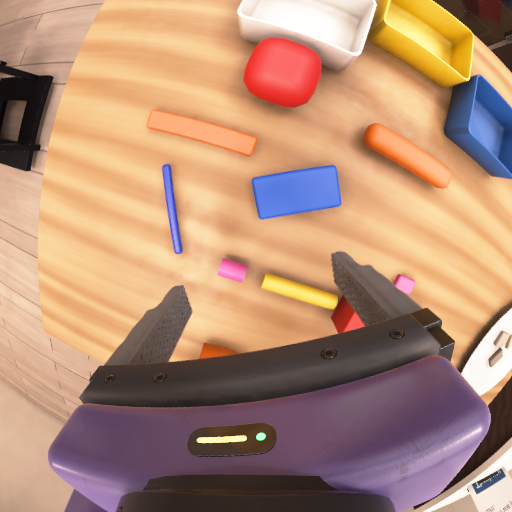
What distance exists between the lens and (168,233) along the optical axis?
10.68 inches

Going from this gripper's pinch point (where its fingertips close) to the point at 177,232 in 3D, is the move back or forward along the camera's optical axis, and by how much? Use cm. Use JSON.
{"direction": "forward", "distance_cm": 7.9}

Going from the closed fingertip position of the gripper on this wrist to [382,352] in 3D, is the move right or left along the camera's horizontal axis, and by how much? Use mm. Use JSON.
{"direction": "right", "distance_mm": 31}

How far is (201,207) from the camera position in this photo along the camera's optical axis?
0.860 feet

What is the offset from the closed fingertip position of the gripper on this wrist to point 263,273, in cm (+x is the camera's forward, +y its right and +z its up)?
(10.1, 0.6, 0.1)

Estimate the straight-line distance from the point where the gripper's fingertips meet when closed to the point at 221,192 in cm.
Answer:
12.0

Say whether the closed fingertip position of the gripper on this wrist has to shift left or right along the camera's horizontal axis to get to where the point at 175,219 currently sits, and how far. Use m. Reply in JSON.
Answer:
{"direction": "left", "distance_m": 0.088}

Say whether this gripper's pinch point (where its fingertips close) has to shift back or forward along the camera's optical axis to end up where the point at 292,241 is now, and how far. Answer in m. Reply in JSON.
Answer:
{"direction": "forward", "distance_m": 0.089}

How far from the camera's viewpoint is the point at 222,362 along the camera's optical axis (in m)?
0.071

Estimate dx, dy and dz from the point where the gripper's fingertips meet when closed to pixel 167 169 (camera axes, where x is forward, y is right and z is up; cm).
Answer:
(5.7, -9.4, 11.1)

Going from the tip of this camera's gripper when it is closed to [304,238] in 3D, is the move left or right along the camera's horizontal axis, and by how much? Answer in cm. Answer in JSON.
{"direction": "right", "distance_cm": 5.1}

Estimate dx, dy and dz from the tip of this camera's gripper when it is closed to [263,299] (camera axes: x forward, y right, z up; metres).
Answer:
(0.112, 0.007, -0.030)

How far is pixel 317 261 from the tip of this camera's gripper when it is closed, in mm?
118

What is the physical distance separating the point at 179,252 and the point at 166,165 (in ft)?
0.313

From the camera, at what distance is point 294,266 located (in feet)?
0.928

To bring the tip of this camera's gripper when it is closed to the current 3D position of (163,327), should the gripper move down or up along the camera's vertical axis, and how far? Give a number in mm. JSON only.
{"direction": "down", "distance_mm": 21}

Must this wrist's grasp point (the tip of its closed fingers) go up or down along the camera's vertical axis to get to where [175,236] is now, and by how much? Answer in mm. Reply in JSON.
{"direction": "up", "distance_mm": 42}

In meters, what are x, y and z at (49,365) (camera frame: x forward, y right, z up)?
(1.470, -1.713, -0.909)
